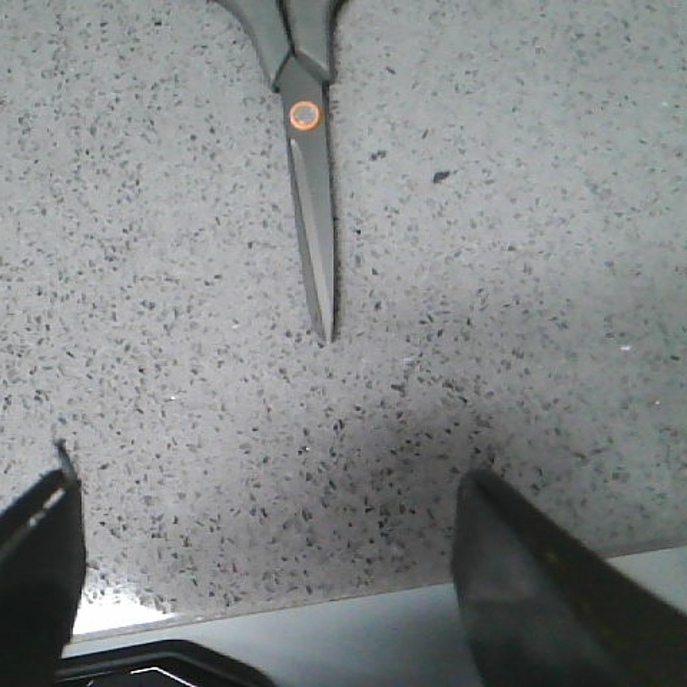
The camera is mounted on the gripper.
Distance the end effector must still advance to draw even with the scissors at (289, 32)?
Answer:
18.3 cm
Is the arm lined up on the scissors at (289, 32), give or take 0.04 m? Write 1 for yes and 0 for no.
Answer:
0
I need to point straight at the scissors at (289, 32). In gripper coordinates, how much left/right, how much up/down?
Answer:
0.7 cm right, 8.2 cm up
